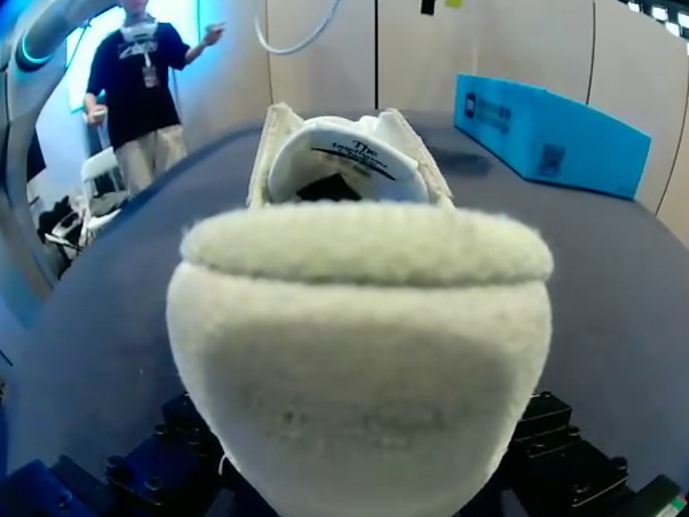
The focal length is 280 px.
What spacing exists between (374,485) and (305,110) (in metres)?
1.901

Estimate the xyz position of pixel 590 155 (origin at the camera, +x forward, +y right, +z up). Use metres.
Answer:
(0.290, 0.376, 0.172)

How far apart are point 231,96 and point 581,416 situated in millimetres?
2197

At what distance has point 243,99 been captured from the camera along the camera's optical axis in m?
1.672

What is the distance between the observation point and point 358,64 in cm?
133.8

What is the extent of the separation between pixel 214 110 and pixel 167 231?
75.31 inches

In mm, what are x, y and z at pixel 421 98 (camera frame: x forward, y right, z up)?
(1442, 434, 968)

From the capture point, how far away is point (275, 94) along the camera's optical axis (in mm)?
1643

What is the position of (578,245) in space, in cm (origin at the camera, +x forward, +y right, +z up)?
(21.3, 23.7, 1.9)

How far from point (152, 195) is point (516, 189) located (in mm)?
548

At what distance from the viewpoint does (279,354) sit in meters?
0.042

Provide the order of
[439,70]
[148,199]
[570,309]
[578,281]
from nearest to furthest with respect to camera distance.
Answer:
[570,309] < [578,281] < [148,199] < [439,70]

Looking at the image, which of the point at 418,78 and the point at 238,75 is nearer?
the point at 418,78

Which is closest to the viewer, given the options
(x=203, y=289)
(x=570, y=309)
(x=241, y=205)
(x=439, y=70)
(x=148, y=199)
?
(x=203, y=289)

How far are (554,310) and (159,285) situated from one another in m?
0.312

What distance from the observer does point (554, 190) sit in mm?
316

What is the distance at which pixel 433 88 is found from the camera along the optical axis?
4.623 ft

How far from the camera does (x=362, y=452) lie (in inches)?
1.79

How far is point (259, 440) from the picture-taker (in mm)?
48

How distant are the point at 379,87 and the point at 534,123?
1.364 meters

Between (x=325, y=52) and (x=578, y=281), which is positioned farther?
(x=325, y=52)

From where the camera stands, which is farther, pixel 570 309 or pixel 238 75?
pixel 238 75

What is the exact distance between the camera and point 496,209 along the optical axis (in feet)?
0.881
